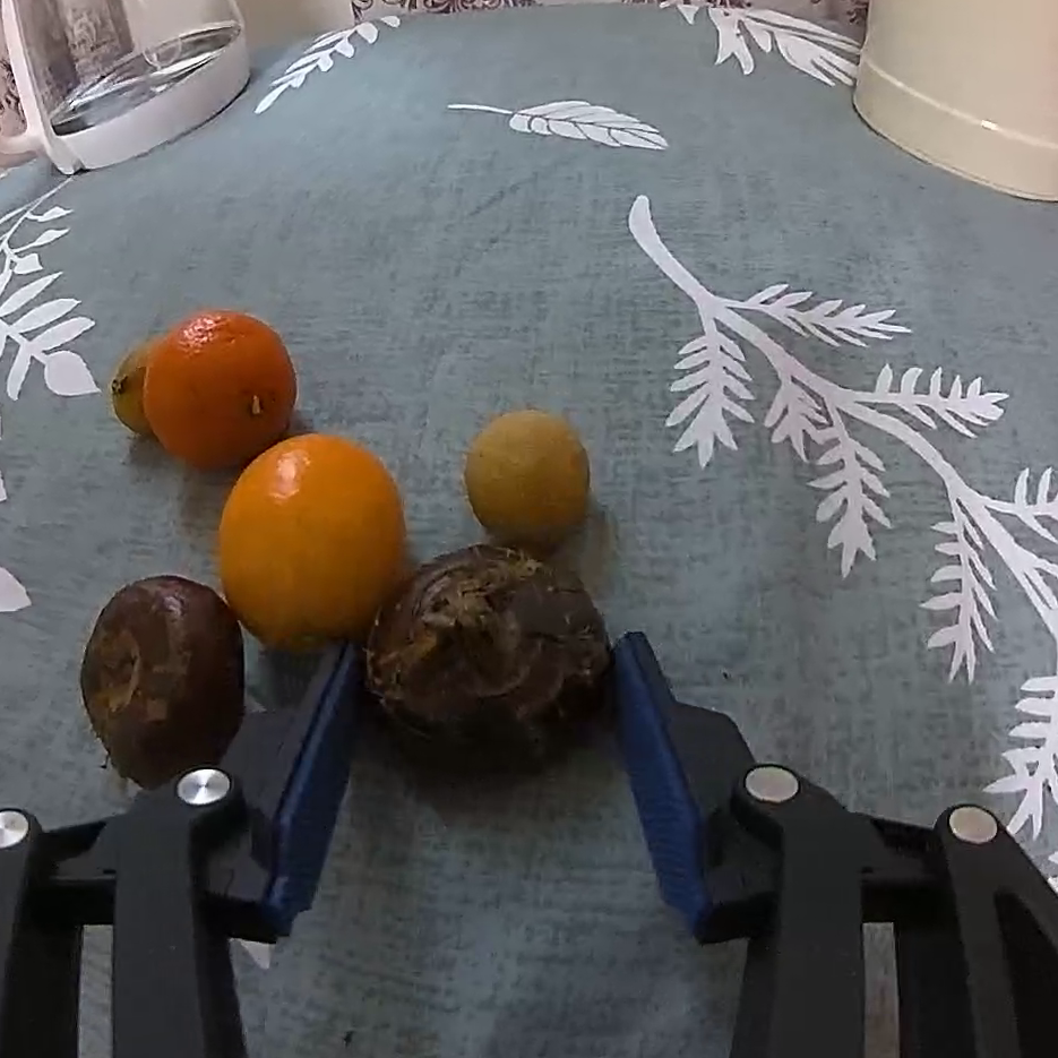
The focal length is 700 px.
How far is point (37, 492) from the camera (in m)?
0.18
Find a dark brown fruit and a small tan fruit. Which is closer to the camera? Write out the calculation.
Dark brown fruit: at (163, 655), depth ≈ 10.8 cm
Small tan fruit: at (527, 461), depth ≈ 13.5 cm
Depths: 10.8 < 13.5
Answer: dark brown fruit
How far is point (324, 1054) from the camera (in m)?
0.09
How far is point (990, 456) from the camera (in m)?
0.14
